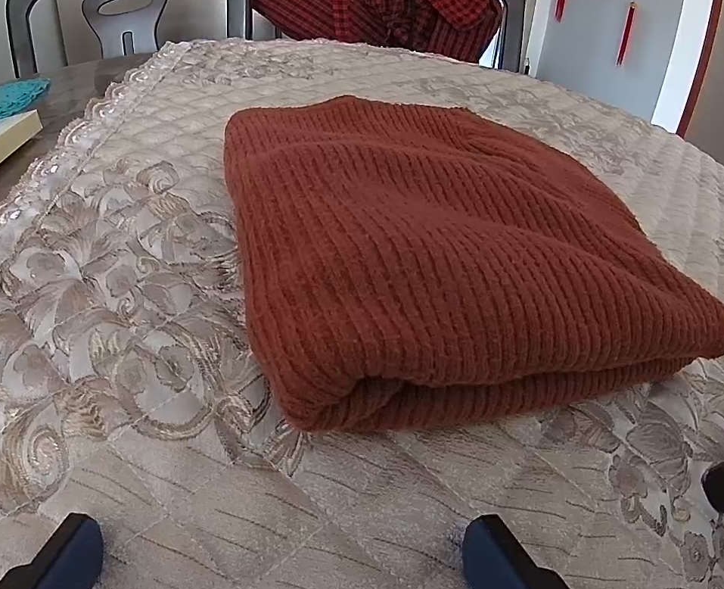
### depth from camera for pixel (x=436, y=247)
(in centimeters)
approximately 12.1 cm

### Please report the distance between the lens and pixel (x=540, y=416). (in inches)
approximately 5.7 in

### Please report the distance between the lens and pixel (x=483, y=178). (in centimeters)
approximately 16.9 cm

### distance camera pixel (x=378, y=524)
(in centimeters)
approximately 11.0 cm

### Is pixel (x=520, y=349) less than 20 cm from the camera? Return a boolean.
true

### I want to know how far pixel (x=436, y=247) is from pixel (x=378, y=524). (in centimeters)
approximately 7.3 cm

